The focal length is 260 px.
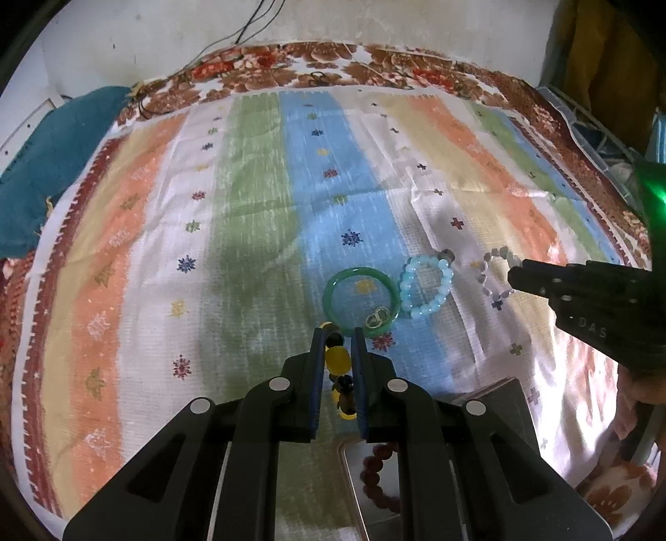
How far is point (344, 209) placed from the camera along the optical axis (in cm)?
30.3

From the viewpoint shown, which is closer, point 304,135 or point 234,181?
point 234,181

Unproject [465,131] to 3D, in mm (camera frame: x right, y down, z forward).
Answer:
(293, -330, 468)

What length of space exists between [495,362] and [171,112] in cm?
80.7

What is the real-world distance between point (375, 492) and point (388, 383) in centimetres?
16.0

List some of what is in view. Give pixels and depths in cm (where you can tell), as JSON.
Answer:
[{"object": "pale blue beaded bracelet", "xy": [425, 287]}, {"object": "striped woven cloth", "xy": [250, 208], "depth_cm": 29.8}]

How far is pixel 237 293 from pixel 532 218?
17.95 inches

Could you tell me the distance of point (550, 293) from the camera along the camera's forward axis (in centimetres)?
12.5

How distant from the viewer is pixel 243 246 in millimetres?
270

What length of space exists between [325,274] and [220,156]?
0.27 m

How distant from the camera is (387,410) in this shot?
0.07 metres

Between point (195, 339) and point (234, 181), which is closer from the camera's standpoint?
point (195, 339)

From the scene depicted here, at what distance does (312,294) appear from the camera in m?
0.25

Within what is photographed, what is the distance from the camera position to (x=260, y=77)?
0.52 meters

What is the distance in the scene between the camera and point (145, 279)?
232mm

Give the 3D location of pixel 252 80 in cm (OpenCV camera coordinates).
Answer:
(-23.1, -52.5, 51.5)

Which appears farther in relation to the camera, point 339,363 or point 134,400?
point 134,400

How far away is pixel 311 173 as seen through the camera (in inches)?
13.21
